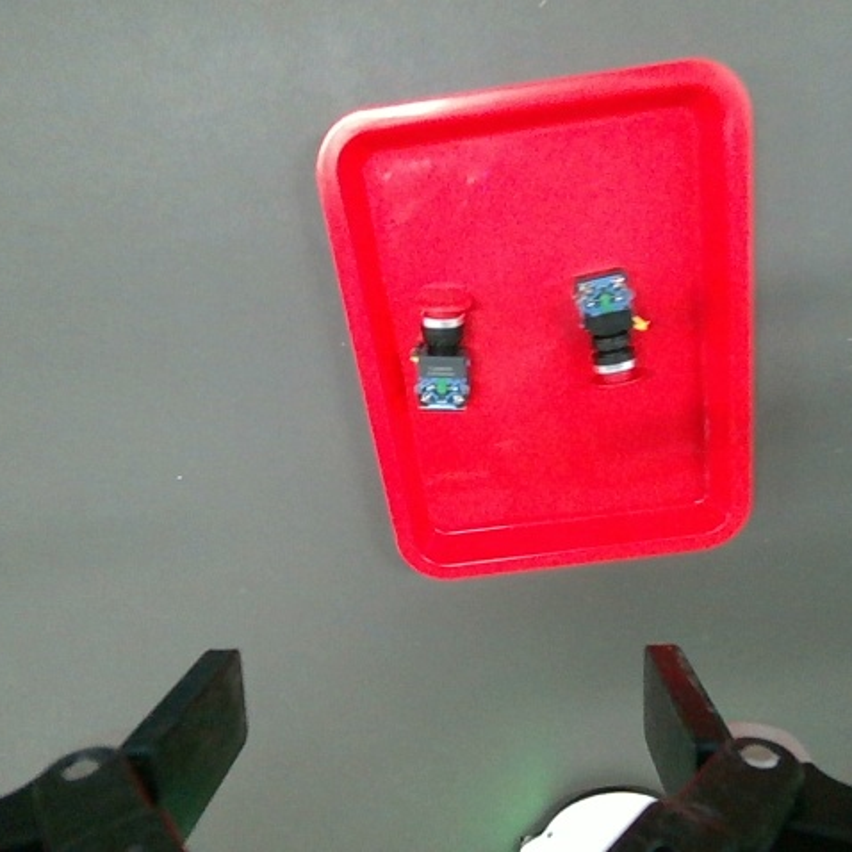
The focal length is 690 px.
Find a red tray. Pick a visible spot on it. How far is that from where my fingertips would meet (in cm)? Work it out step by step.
Where the fingertips would meet: at (447, 693), depth: about 16.4 cm
Red tray: at (503, 193), depth: about 45.3 cm
Forward = object depth - fingertip depth = 45.3 - 16.4 = 28.9 cm
Right of the fingertips: about 1.9 cm
Down from the fingertips: about -21.9 cm
Total distance = sqrt(forward^2 + right^2 + down^2) = sqrt(28.9^2 + 1.9^2 + (-21.9)^2) = 36.3 cm
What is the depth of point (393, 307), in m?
0.482
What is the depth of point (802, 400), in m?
0.507
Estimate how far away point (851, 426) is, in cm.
51.5
